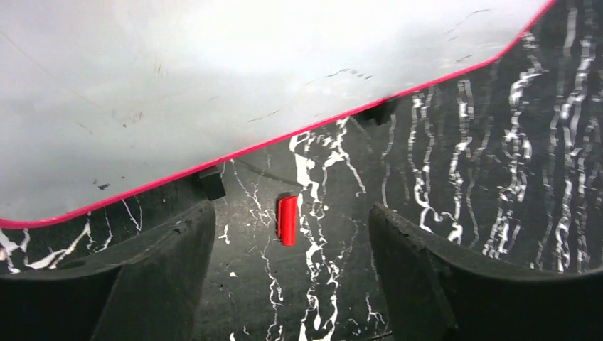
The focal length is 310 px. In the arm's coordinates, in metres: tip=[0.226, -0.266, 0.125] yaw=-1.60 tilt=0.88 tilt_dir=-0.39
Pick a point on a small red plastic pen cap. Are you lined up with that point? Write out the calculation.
Small red plastic pen cap: at (286, 220)
Going straight down, the gripper lands at: (239, 186)
Error right in the image ≈ 0.038 m
Error up in the image ≈ -0.029 m
Image right, in the arm's axes = (cos(yaw), sin(yaw)) = (cos(-1.60), sin(-1.60)) = (-0.029, -1.000)
Image up, in the arm's axes = (-sin(yaw), cos(yaw)) = (1.000, -0.029)
Move = error right × image right + error up × image up = 0.038 × (-0.029, -1.000) + (-0.029) × (1.000, -0.029) = (-0.030, -0.037) m
Target = tip + move = (0.226, -0.266) + (-0.030, -0.037) = (0.196, -0.303) m
Length of the move = √((-0.030)² + (-0.037)²) = 0.048 m
Lined up (within 0.02 m)? 0.048 ≥ 0.02, so no
